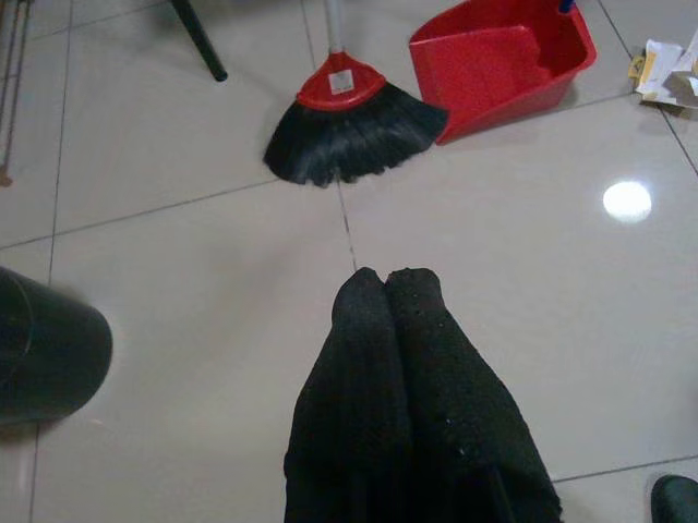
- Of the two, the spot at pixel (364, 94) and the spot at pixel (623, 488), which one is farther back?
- The spot at pixel (364, 94).
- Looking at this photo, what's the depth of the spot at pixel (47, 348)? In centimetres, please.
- 61.3 cm.
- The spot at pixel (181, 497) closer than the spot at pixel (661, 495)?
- No.
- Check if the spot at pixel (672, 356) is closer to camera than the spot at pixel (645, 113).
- Yes.
